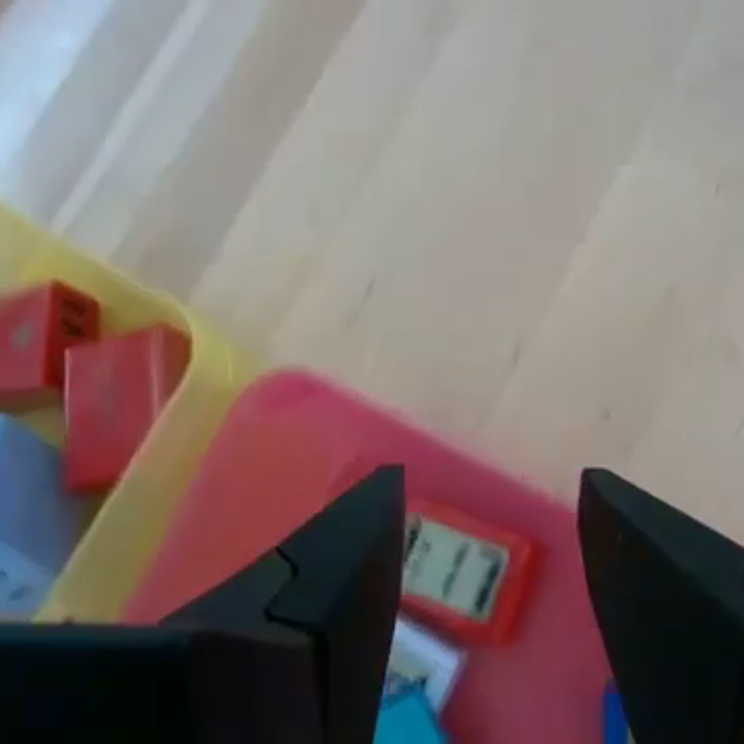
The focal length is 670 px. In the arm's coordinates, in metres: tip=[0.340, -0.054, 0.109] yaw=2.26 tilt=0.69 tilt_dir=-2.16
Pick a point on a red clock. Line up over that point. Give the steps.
Red clock: at (470, 561)
Where the gripper would land: (542, 540)
Offset right in the image ≈ -0.022 m
Offset up in the image ≈ -0.006 m
Image right, in the arm's axes = (cos(yaw), sin(yaw)) = (cos(2.26), sin(2.26)) = (-0.636, 0.772)
Image up, in the arm's axes = (-sin(yaw), cos(yaw)) = (-0.772, -0.636)
Move = offset right × image right + offset up × image up = -0.022 × (-0.636, 0.772) + (-0.006) × (-0.772, -0.636) = (0.019, -0.013) m
Goal = tip + move = (0.340, -0.054) + (0.019, -0.013) = (0.359, -0.067) m
Distance to move = √(0.019² + (-0.013)²) = 0.023 m
Lined up to begin with (within 0.02 m)? 0.023 ≥ 0.02, so no
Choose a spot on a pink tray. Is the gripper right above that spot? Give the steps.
Pink tray: at (304, 437)
Where the gripper would land: (542, 540)
Offset right in the image ≈ -0.073 m
Offset up in the image ≈ 0.033 m
Image right, in the arm's axes = (cos(yaw), sin(yaw)) = (cos(2.26), sin(2.26)) = (-0.636, 0.772)
Image up, in the arm's axes = (-sin(yaw), cos(yaw)) = (-0.772, -0.636)
Move = offset right × image right + offset up × image up = -0.073 × (-0.636, 0.772) + 0.033 × (-0.772, -0.636) = (0.021, -0.077) m
Goal = tip + move = (0.340, -0.054) + (0.021, -0.077) = (0.361, -0.131) m
Distance to move = √(0.021² + (-0.077)²) = 0.080 m
Lined up (within 0.02 m)? 0.080 ≥ 0.02, so no
